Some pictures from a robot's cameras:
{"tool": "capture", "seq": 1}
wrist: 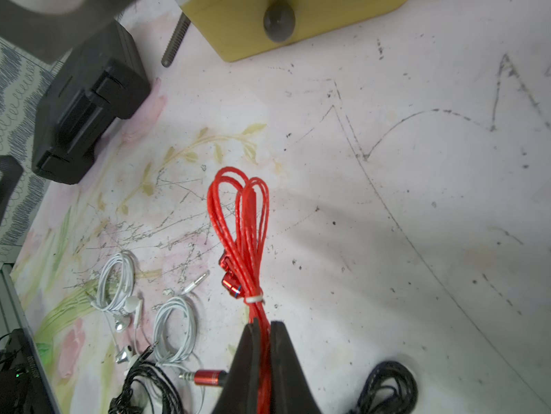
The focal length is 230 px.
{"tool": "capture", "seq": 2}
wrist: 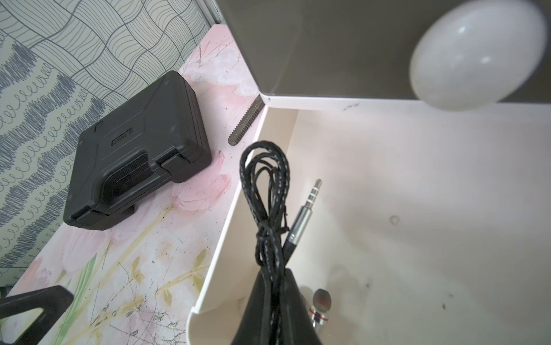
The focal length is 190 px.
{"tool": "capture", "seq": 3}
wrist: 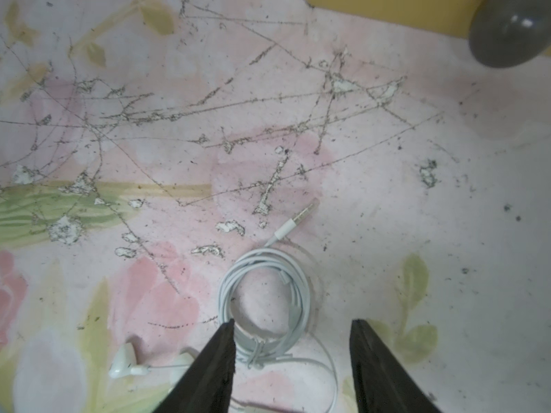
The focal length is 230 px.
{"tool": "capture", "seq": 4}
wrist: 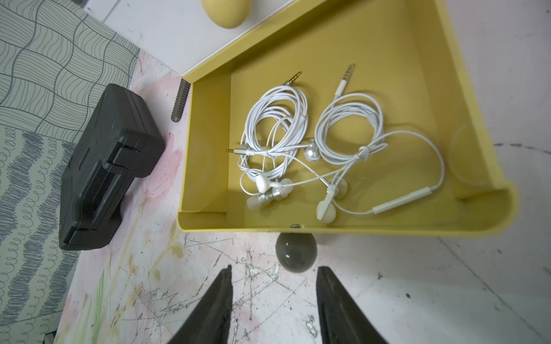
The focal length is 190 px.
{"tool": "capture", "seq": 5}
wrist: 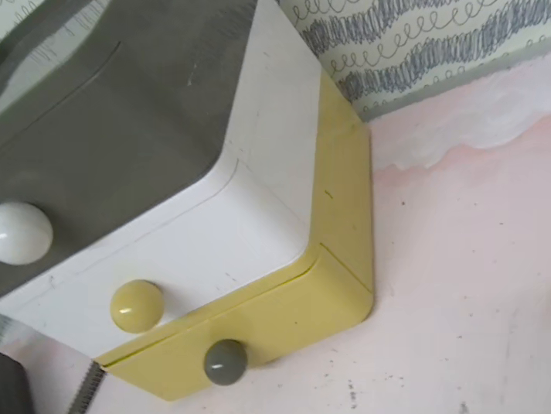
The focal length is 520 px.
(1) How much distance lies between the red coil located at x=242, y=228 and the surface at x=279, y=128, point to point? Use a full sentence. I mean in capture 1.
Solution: A straight line from the red coil located at x=242, y=228 to the surface at x=279, y=128 would be 13.8 cm long.
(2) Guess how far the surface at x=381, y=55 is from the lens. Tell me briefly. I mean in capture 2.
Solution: The depth of the surface at x=381, y=55 is 7.9 cm.
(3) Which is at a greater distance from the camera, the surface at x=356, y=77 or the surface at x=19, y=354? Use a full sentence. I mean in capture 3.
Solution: Between the surface at x=356, y=77 and the surface at x=19, y=354, the object deeper in the scene is the surface at x=19, y=354.
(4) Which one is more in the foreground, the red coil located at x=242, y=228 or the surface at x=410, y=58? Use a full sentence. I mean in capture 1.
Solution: Checking the red coil located at x=242, y=228 against the surface at x=410, y=58, the one with less depth is the red coil located at x=242, y=228.
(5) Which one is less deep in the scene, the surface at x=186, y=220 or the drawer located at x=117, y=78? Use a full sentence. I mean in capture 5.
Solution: Between the surface at x=186, y=220 and the drawer located at x=117, y=78, the one more in the foreground is the drawer located at x=117, y=78.
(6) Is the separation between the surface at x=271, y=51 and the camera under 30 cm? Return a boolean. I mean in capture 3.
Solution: true
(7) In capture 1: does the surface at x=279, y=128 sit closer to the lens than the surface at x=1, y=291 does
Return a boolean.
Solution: true
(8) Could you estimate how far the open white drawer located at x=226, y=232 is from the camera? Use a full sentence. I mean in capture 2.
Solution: The depth at the open white drawer located at x=226, y=232 is 11.7 cm.
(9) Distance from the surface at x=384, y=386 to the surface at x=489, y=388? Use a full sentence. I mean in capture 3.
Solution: In the real scene, the surface at x=489, y=388 and the surface at x=384, y=386 are separated by 9.1 cm, point to point.
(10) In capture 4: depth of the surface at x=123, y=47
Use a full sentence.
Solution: The z-distance from the camera to the surface at x=123, y=47 is 51.8 cm.
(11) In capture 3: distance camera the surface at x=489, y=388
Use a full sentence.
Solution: The surface at x=489, y=388 lies at roughly 10.7 cm from the camera.
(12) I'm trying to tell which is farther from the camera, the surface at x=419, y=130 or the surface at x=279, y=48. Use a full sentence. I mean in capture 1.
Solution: Of the surface at x=419, y=130 and the surface at x=279, y=48, the one farther from the camera is the surface at x=279, y=48.
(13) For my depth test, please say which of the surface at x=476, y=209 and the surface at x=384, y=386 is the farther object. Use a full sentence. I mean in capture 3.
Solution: Looking at the surface at x=476, y=209 and the surface at x=384, y=386, the one further back is the surface at x=476, y=209.
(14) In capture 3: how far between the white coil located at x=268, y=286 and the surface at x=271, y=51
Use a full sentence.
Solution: Taking depth into account, the white coil located at x=268, y=286 and the surface at x=271, y=51 are 12.6 cm apart.
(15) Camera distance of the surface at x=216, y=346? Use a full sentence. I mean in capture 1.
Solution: Measured from the camera, the surface at x=216, y=346 is 19.9 cm away.
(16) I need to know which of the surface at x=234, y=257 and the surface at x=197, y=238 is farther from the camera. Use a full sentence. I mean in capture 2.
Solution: For the surface at x=234, y=257 versus the surface at x=197, y=238, the deeper object is the surface at x=197, y=238.
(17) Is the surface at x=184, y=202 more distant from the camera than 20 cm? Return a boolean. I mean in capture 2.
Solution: true
